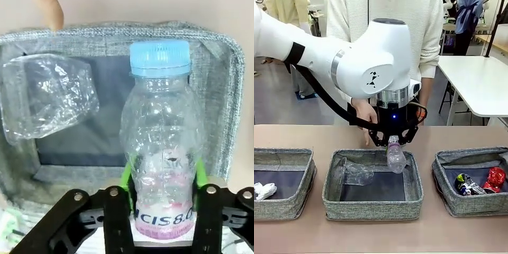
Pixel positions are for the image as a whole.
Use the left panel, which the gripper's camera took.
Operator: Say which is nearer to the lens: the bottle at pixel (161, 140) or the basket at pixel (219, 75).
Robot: The bottle.
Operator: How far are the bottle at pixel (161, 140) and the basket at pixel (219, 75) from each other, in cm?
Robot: 16.7 cm.
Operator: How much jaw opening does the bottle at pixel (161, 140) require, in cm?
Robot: 4.0 cm.
